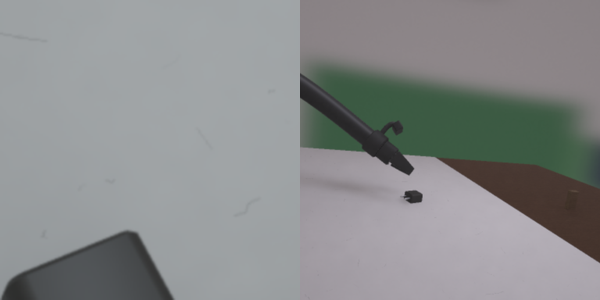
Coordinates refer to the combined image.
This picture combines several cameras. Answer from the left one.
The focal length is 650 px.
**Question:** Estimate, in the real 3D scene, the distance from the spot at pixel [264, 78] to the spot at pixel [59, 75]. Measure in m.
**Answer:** 0.084 m.

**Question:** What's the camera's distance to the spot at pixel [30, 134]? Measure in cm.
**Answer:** 21.2 cm.

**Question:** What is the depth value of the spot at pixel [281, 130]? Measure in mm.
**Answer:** 247 mm.

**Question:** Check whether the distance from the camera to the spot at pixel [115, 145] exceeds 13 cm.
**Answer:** Yep.

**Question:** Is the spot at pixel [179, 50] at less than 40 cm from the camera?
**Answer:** Yep.

